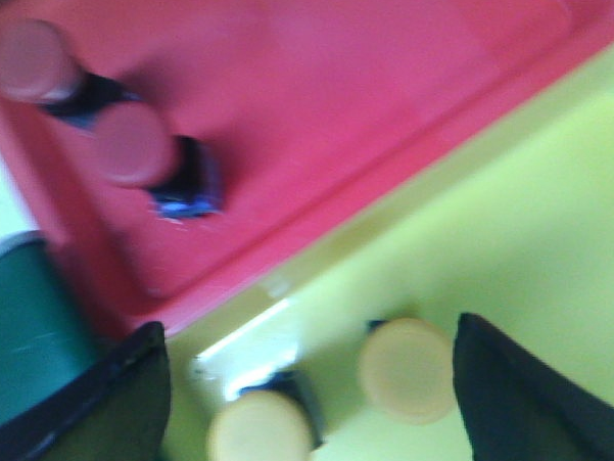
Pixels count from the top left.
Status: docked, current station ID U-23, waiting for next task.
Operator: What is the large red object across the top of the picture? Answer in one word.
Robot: Tray
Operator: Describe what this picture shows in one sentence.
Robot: A blurry close-up shows a red tray and a yellow-green tray side by side, each holding small round-topped pieces with dark parts, with a dark green object at the left and black gripper tips at the bottom.
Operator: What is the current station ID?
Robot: The current station ID is U-23.
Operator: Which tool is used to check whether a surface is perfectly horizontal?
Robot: A spirit level
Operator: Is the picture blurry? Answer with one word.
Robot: Yes
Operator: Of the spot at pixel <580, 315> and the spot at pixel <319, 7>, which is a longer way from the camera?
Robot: spot at pixel <319, 7>
